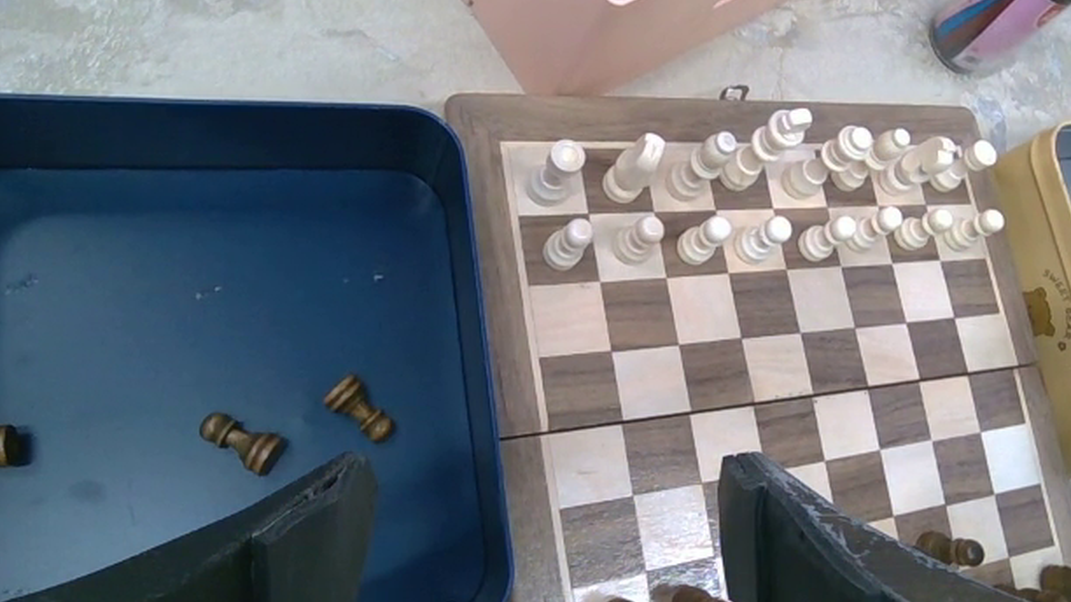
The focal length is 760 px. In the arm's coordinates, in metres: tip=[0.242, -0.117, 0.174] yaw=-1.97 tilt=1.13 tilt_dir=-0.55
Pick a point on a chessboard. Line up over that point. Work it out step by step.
Chessboard: at (844, 363)
Spot straight below the gripper: (446, 511)
Offset right in the picture: about 0.172 m
Offset up in the picture: about 0.068 m
Picture right, in the arm's axes = (cos(yaw), sin(yaw)) = (cos(-1.97), sin(-1.97)) = (-0.389, -0.921)
Picture up, in the arm's axes = (-sin(yaw), cos(yaw)) = (0.921, -0.389)
Move = offset right * picture right + offset up * picture up = 0.172 * (-0.389, -0.921) + 0.068 * (0.921, -0.389) = (-0.004, -0.185) m
Target = tip + move = (0.242, -0.117) + (-0.004, -0.185) = (0.238, -0.302) m
Distance to move = sqrt((-0.004)^2 + (-0.185)^2) = 0.185 m
Lined up already (within 0.02 m)? 0.185 >= 0.02, so no
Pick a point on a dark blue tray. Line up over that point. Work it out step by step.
Dark blue tray: at (133, 265)
Spot straight below the gripper: (446, 511)
Offset right in the picture: about -0.121 m
Offset up in the picture: about 0.086 m
Picture right, in the arm's axes = (cos(yaw), sin(yaw)) = (cos(-1.97), sin(-1.97)) = (-0.389, -0.921)
Picture up, in the arm's axes = (-sin(yaw), cos(yaw)) = (0.921, -0.389)
Move = offset right * picture right + offset up * picture up = -0.121 * (-0.389, -0.921) + 0.086 * (0.921, -0.389) = (0.126, 0.078) m
Target = tip + move = (0.242, -0.117) + (0.126, 0.078) = (0.368, -0.039) m
Distance to move = sqrt(0.126^2 + 0.078^2) = 0.148 m
Lined up already (within 0.02 m)? 0.148 >= 0.02, so no
